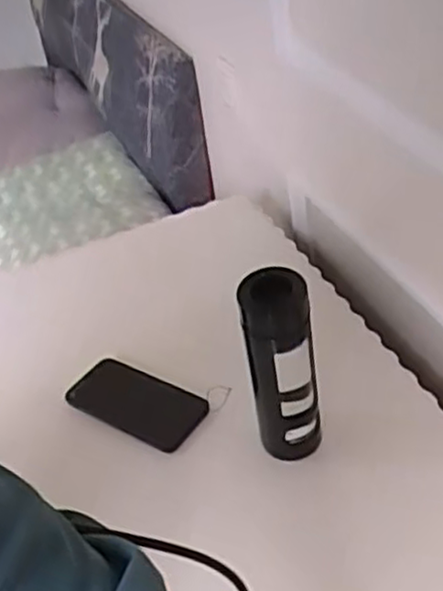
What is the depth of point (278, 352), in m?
0.72
